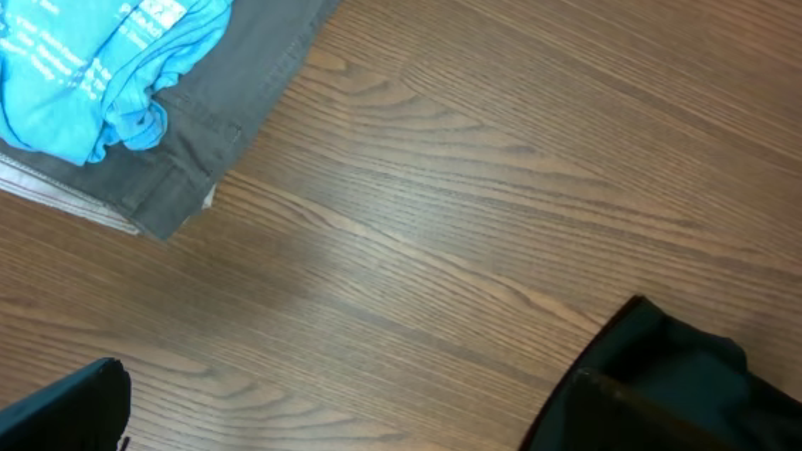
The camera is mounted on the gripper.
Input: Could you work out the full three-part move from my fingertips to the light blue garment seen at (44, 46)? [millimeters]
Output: left by 185, up by 47, forward by 224
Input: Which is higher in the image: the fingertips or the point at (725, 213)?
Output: the point at (725, 213)
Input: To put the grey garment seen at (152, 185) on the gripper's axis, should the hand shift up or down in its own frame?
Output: down
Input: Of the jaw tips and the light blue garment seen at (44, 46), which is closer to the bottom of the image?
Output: the jaw tips
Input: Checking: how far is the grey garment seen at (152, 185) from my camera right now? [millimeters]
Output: 302
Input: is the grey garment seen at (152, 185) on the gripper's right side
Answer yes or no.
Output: no
